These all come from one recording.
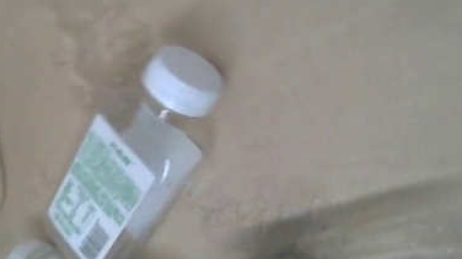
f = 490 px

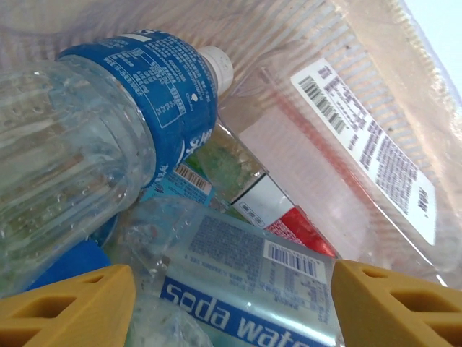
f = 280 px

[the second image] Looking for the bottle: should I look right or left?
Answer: left
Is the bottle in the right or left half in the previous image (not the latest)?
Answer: left
